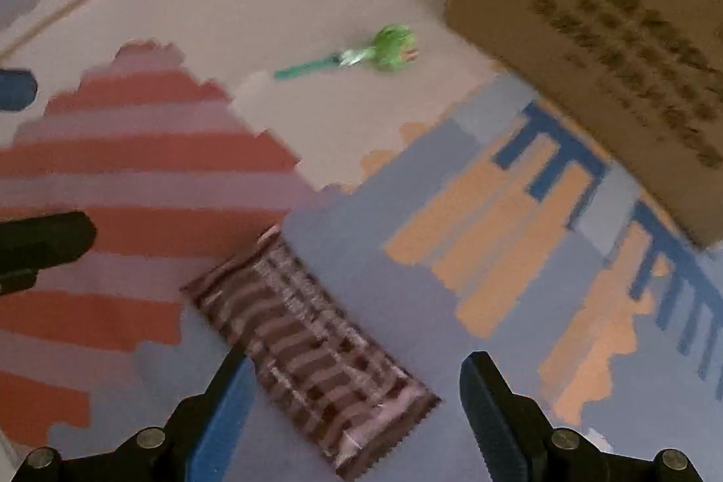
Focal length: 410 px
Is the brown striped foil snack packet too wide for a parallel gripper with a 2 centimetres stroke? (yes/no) yes
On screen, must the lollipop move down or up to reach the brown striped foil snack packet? down
